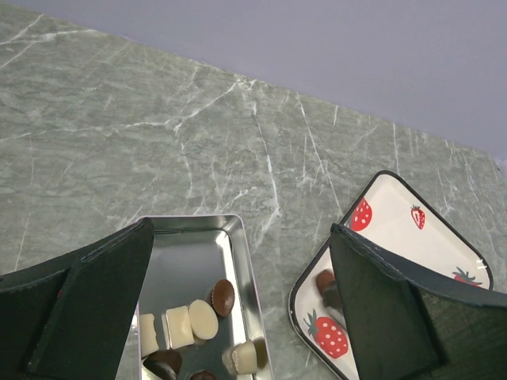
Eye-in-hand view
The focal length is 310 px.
[INFO] remaining end effector advance to the strawberry tray near (x=390, y=214): 223 millimetres.
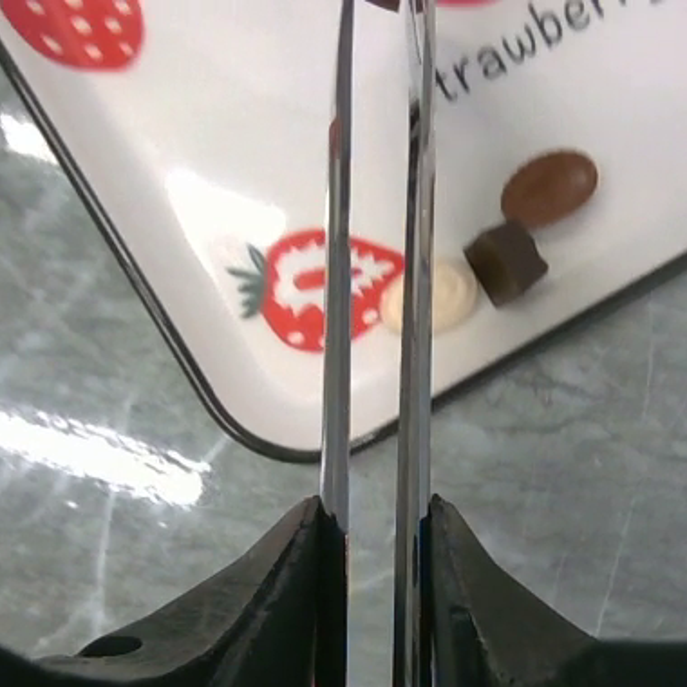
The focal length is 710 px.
[INFO] remaining end effector advance to the strawberry-printed tray near (x=183, y=109): 178 millimetres.
